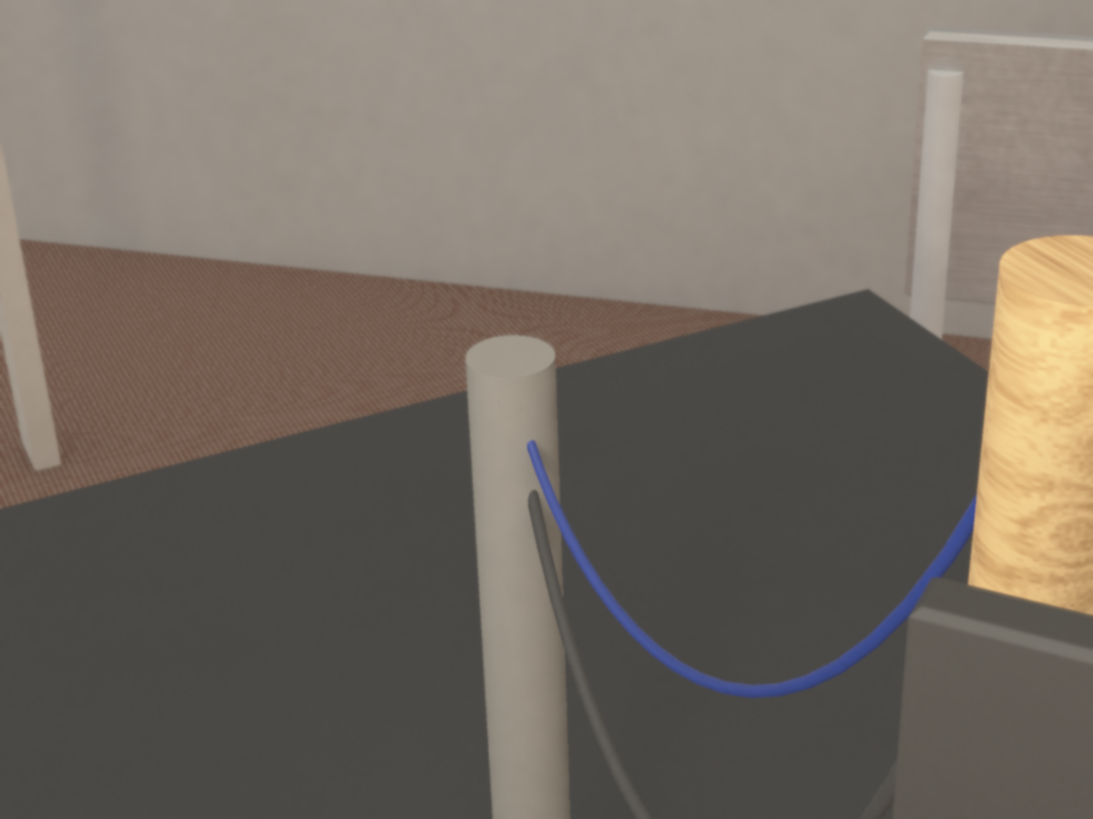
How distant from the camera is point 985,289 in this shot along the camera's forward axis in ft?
5.200

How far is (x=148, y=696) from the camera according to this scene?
2.931 ft

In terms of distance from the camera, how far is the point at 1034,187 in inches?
60.22

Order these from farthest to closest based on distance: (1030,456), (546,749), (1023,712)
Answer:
(546,749) > (1030,456) > (1023,712)

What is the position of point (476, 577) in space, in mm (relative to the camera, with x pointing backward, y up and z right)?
(-970, -86, -36)

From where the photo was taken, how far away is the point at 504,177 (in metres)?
2.949

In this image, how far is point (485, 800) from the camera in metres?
0.823

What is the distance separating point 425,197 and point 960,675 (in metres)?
2.837

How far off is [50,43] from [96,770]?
2417 mm

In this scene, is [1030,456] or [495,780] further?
[495,780]

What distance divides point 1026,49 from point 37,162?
2.112 meters

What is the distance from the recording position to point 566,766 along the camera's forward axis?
2.122ft

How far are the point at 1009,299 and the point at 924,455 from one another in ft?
2.515

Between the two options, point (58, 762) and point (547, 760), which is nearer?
point (547, 760)

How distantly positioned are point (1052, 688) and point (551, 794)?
461 mm

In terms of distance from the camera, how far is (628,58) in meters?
2.793

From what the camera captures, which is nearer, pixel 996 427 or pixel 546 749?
pixel 996 427

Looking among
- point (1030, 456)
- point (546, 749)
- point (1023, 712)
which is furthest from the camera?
point (546, 749)

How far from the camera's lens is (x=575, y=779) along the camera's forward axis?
0.833 meters

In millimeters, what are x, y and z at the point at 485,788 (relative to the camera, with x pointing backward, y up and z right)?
(-830, -167, -27)

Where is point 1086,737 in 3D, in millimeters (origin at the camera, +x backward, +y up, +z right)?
(-198, -34, 56)

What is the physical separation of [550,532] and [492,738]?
0.284 ft

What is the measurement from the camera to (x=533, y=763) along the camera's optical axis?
0.633m
